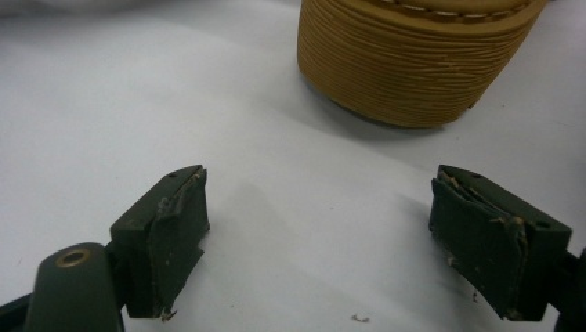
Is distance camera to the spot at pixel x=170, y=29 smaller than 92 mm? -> no
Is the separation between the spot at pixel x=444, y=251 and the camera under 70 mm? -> no
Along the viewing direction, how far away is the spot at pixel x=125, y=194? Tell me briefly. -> It's about 110 mm away.
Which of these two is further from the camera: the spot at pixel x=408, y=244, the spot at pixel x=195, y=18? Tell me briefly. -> The farther one is the spot at pixel x=195, y=18.
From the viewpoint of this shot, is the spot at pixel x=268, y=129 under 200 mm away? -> yes
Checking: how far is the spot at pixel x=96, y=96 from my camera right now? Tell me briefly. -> That's 139 mm.
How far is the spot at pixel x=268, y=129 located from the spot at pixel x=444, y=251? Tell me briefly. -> Around 79 mm.
